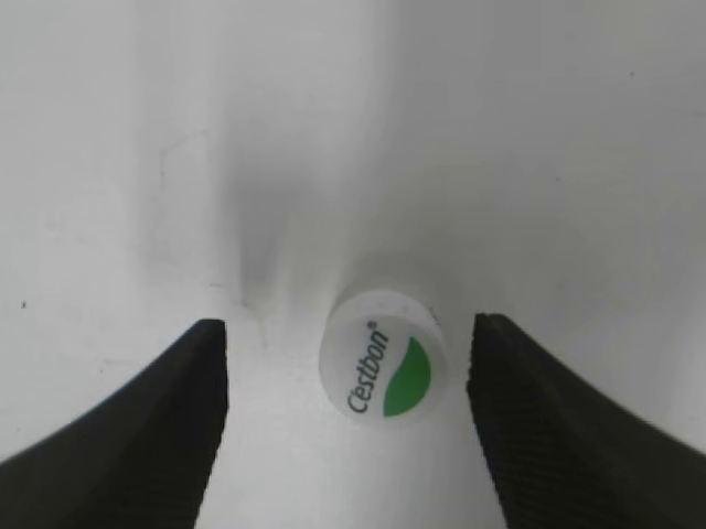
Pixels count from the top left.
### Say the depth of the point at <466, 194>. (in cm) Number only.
12.2

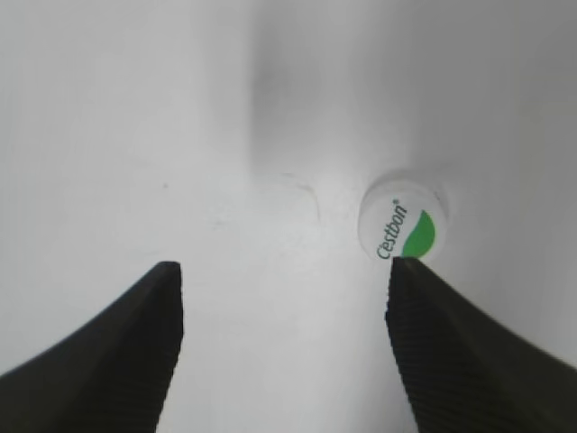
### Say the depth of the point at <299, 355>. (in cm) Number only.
19.5

